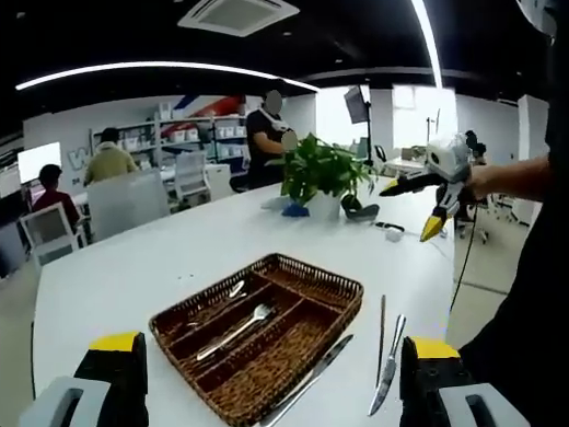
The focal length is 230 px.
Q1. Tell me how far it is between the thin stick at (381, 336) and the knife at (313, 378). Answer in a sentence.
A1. distance from the thin stick at (381, 336) to the knife at (313, 378) is roughly 6.0 inches

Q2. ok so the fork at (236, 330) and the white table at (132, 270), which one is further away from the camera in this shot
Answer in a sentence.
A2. Out of the fork at (236, 330) and the white table at (132, 270), the one further from the camera is the white table.

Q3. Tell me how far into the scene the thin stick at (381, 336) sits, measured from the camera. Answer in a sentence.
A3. The thin stick at (381, 336) has a depth from the camera of 13.9 inches.

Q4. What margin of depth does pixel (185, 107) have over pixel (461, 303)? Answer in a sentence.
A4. Behind pixel (461, 303), at a greater camera distance, sits pixel (185, 107), by 143.4 inches.

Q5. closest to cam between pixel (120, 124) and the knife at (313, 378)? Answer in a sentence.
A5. Measured from the camera, the closer of pixel (120, 124) and the knife at (313, 378) is the knife at (313, 378).

